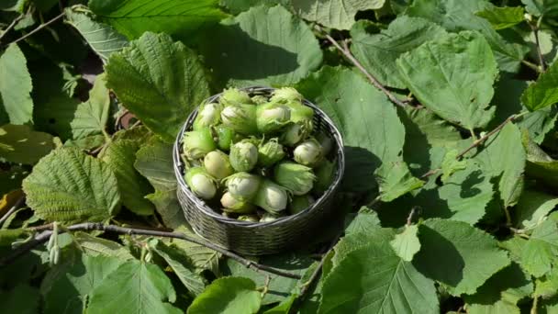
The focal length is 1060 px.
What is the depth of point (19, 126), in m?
0.838
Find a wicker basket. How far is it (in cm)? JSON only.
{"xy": [259, 230], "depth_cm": 72.2}
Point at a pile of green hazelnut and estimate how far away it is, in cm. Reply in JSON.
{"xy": [257, 155], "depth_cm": 71.5}
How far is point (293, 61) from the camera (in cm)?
85.1
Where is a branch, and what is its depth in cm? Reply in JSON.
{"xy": [478, 141], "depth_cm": 80.3}
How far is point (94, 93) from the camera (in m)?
0.879
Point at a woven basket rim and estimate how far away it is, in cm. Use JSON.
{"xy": [248, 223], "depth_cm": 71.4}
